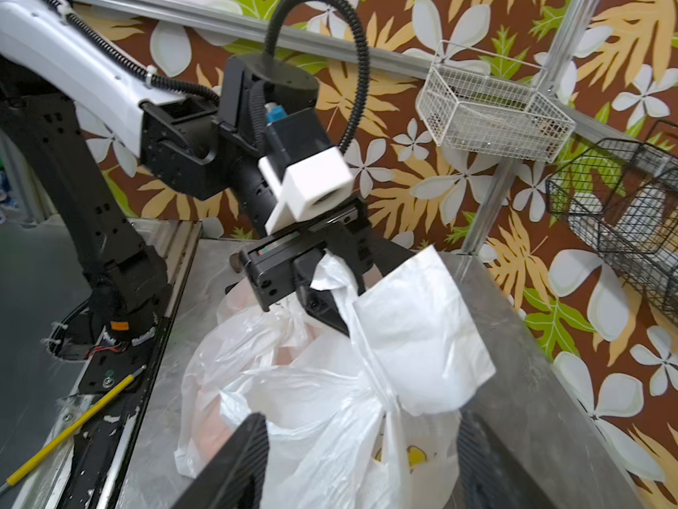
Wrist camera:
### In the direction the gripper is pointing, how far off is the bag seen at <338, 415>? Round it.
About 3 inches.

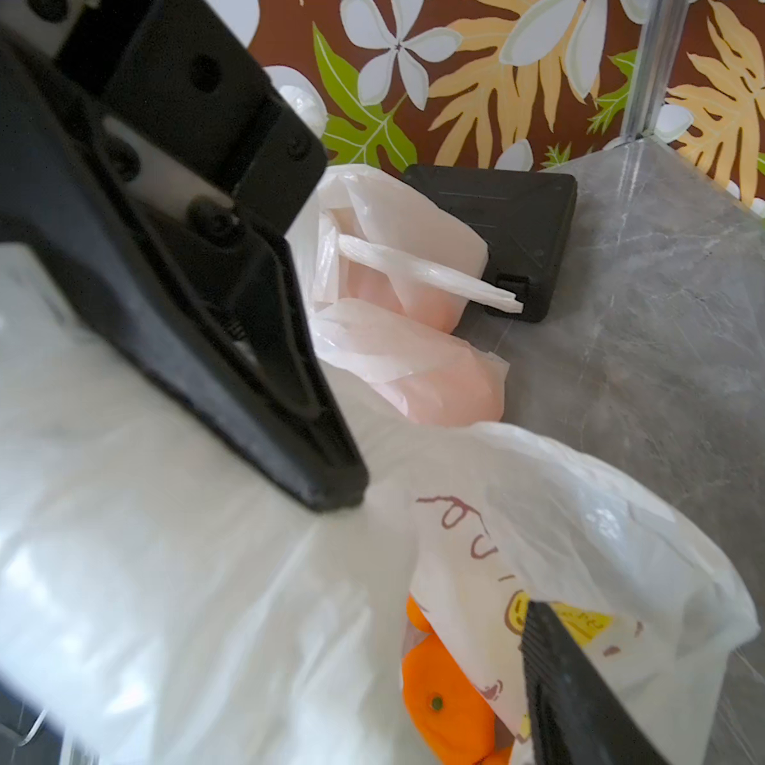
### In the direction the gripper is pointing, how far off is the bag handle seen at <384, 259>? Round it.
About 11 inches.

